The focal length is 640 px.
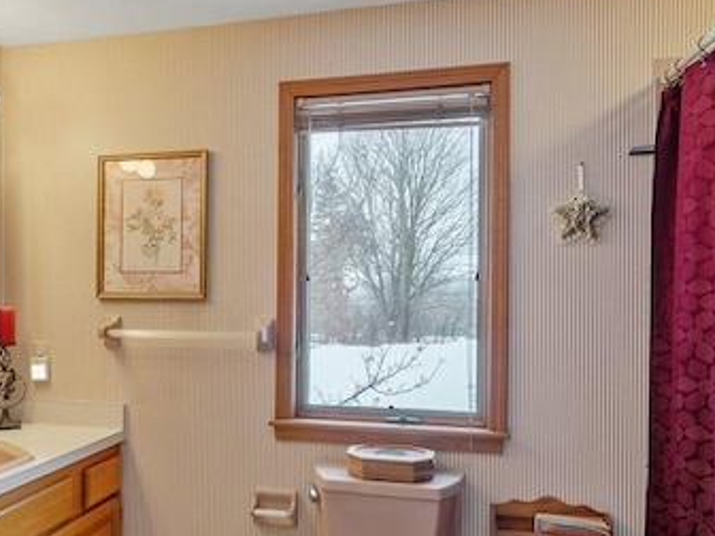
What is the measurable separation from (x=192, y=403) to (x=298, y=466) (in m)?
0.47

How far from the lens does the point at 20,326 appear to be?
2.48m

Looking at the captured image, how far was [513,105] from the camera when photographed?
225 centimetres

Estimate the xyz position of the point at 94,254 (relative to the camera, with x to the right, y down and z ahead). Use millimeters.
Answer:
(-1050, -53, 2443)

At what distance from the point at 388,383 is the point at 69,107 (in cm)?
167

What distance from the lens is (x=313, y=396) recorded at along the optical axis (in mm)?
2371

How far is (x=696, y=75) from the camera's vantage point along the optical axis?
6.26 ft

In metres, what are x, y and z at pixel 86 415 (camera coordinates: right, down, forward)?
(-1.08, 0.59, 2.41)

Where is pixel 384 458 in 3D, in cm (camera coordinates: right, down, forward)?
(8, 62, 206)

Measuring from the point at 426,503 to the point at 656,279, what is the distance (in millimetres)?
1007

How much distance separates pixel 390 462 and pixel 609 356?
0.80m

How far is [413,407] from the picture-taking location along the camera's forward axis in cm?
232

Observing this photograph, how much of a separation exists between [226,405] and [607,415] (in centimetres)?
132

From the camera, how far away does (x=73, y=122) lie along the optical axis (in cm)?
248

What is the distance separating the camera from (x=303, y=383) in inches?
93.6

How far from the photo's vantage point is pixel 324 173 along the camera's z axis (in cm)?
239

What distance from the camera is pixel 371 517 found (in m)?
2.01

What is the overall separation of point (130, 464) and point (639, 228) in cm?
202
